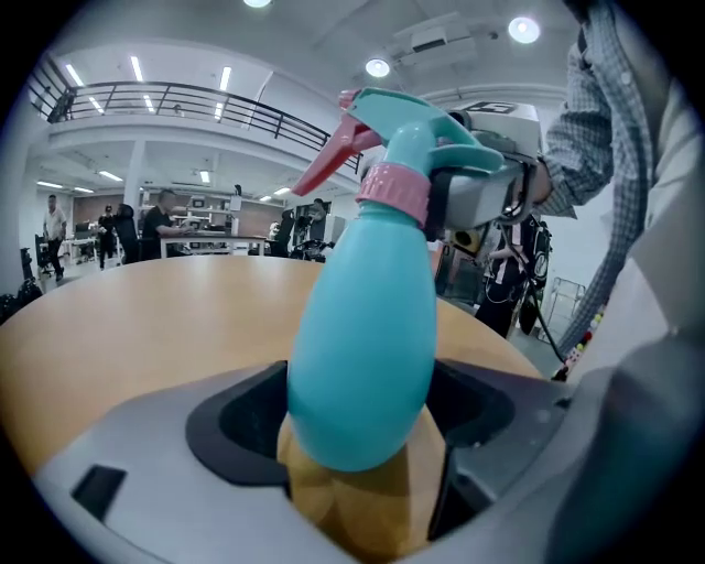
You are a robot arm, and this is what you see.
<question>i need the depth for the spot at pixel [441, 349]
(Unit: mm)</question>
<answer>204 millimeters</answer>
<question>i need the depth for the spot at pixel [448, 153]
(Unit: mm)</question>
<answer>63 millimeters</answer>
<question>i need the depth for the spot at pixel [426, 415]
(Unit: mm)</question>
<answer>109 millimeters</answer>
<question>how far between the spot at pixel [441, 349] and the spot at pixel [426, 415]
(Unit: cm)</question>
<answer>11.3 centimeters</answer>
